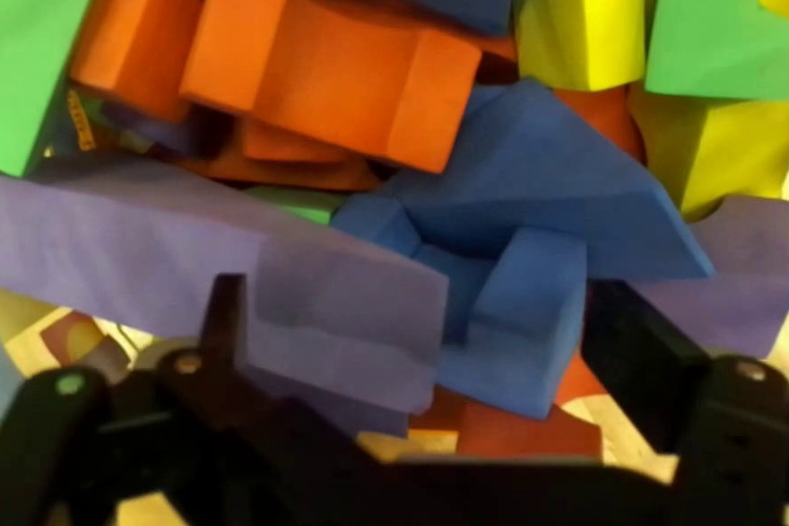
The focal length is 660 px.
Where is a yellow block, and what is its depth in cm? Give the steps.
Position in the image: (580, 21)
Opposite edges: (513, 24), (643, 19)
Apparent size = √((643 − 513)² + (24 − 19)²) = 130 px
Real size ≈ 3.9 cm
Depth = focal length × real size ÷ apparent size = 660 × 3.9 ÷ 130 = 19.8 cm
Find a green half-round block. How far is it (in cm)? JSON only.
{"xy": [2, 25], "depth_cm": 16.8}
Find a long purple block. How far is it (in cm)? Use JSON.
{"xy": [127, 245], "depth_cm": 18.0}
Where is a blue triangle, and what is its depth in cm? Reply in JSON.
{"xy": [567, 196], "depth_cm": 17.4}
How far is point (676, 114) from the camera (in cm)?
21.0
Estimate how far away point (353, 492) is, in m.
0.08
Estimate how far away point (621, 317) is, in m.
0.14
